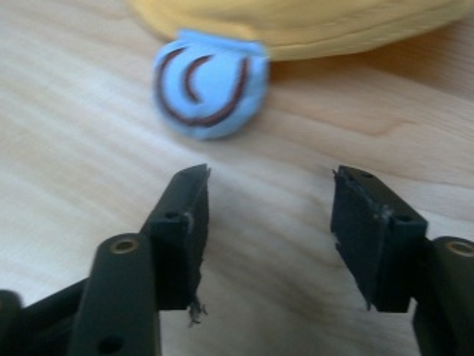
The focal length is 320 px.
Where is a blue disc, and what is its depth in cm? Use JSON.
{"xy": [212, 85], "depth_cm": 11.0}
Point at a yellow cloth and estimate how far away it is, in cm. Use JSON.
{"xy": [311, 22], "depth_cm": 9.3}
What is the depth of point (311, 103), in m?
0.13
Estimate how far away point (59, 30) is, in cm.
15.0
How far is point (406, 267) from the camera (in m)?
0.07
